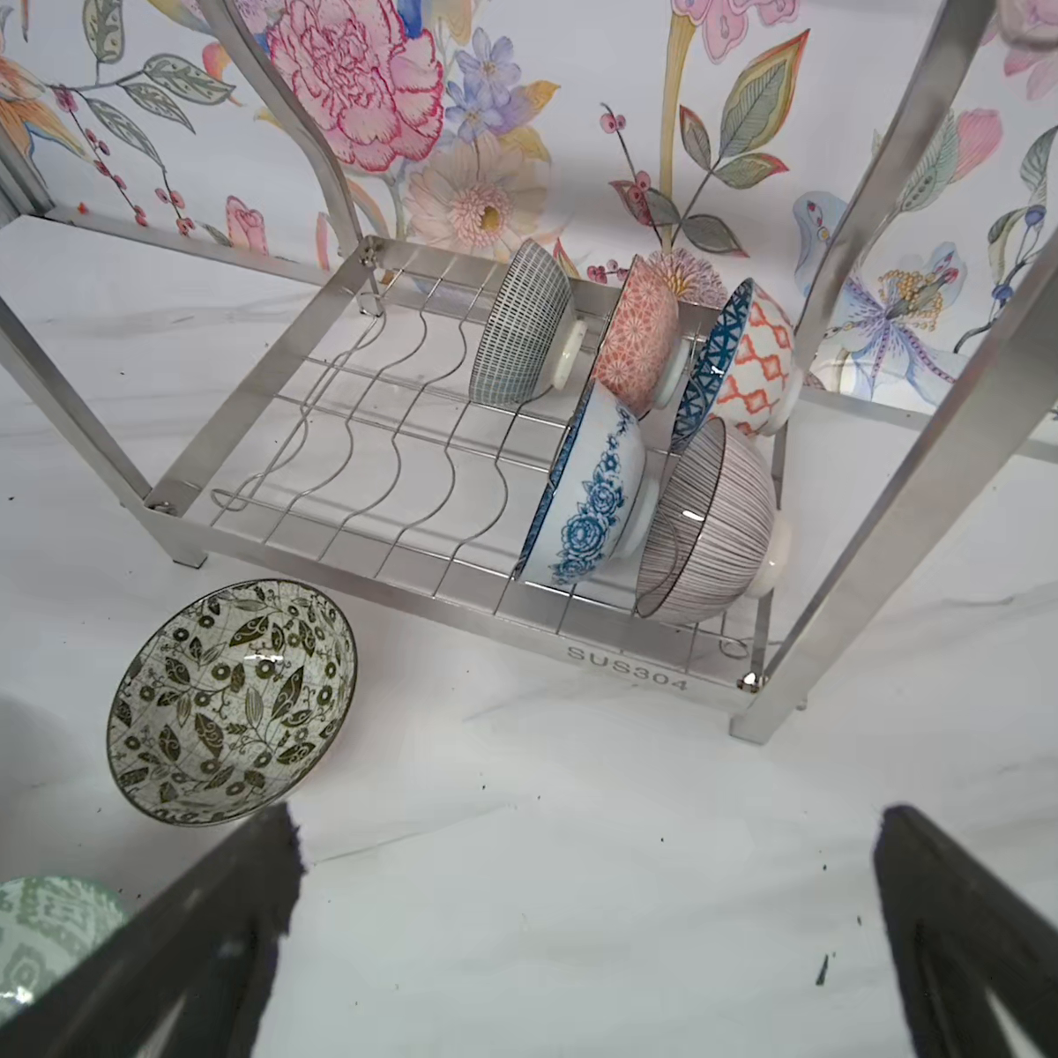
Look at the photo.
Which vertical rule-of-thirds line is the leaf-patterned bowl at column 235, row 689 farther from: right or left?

right

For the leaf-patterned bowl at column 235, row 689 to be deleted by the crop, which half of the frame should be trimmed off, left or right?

left

